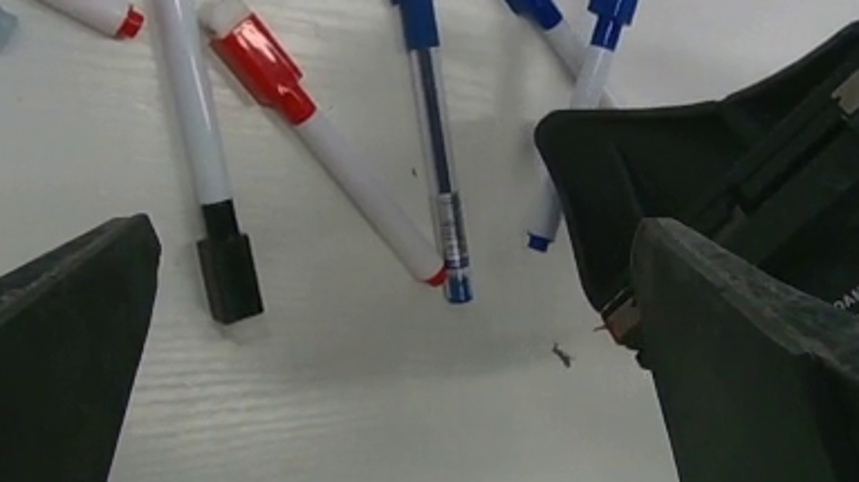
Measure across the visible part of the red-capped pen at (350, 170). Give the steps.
True span ≈ 11.2 cm
Edges: (211, 5), (443, 279)
Span in pixels = √((443 - 211)² + (279 - 5)²) = 359 px
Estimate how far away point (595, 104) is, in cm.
31.2
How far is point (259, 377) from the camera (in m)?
0.256
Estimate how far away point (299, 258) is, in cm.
26.2
